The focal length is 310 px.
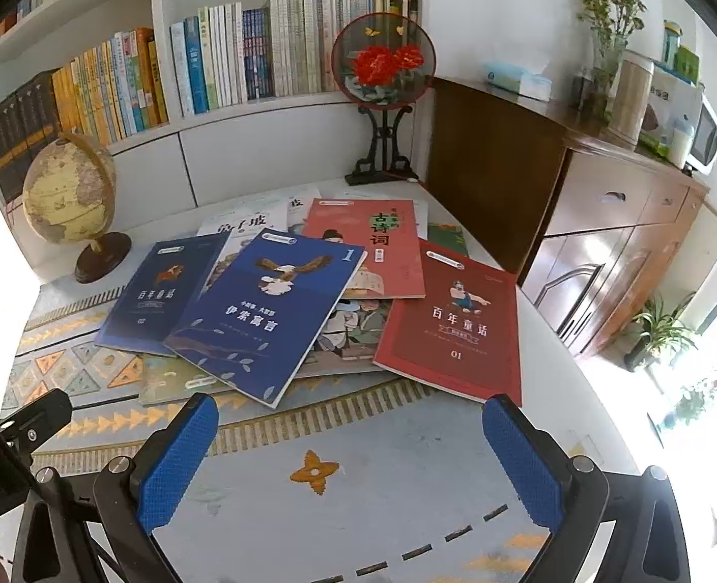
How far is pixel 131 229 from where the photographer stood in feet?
1.718

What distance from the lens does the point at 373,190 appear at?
601mm

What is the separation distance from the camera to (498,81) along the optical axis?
0.512 meters

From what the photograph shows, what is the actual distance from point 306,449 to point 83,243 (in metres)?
0.661

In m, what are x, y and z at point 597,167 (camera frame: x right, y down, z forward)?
(0.352, -0.186, 0.336)

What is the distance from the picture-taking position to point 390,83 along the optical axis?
49.4cm

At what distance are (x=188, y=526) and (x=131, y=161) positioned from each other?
23.64 inches

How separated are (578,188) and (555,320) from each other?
0.401m

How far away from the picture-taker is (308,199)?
0.544 metres

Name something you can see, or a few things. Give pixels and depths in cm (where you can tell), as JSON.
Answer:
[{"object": "wooden cabinet", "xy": [574, 211], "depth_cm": 38.8}, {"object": "stand", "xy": [383, 73], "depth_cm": 47.7}, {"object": "eagle", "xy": [278, 285], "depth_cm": 36.4}, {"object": "globe", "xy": [68, 190]}]

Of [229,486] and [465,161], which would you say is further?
[465,161]

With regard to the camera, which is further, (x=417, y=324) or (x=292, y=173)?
(x=292, y=173)

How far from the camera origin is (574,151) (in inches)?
12.06

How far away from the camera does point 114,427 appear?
24.6 centimetres

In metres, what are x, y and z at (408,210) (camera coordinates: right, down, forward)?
(0.079, -0.129, 0.480)

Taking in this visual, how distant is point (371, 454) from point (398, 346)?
11.0 cm

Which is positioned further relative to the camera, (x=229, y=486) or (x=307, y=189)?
(x=307, y=189)

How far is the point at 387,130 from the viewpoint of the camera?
567 mm
